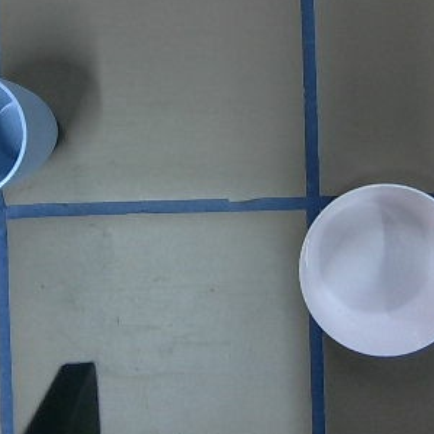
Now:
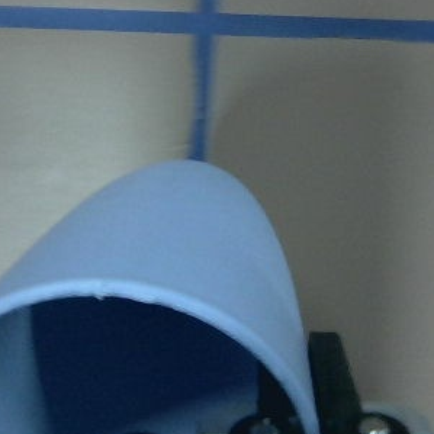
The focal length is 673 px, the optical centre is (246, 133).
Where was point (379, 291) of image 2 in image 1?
[395, 43]
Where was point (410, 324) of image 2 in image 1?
[415, 63]
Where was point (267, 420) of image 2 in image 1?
on the gripper
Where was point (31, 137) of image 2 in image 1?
out of view
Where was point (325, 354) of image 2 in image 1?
on the gripper
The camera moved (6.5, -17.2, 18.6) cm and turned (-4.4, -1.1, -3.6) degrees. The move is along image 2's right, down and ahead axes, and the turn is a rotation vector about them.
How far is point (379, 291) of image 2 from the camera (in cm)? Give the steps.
Match in image 1: (395, 43)
Lens distortion: small
Corrected for the turn = (395, 43) rotated by (4.4, 1.1, 3.6) degrees = (418, -1)
Parallax in y = -1 - 291 = -292 px
Pixels from centre = -1 - 133 = -134 px
Depth = (focal length * move down - pixels from centre * move ahead) / parallax = (673 * (-17.2) - (-134) * 18.6) / (-292) = (-11575.6 - (-2492.4)) / (-292) = -9083.2 / (-292) = 31.1 cm
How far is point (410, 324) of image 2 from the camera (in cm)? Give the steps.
Match in image 1: (415, 63)
Lens distortion: small
Corrected for the turn = (415, 63) rotated by (4.4, 1.1, 3.6) degrees = (436, 21)
Parallax in y = 21 - 324 = -303 px
Pixels from centre = 21 - 133 = -112 px
Depth = (focal length * move down - pixels from centre * move ahead) / parallax = (673 * (-17.2) - (-112) * 18.6) / (-303) = (-11575.6 - (-2083.2)) / (-303) = -9492.4 / (-303) = 31.3 cm
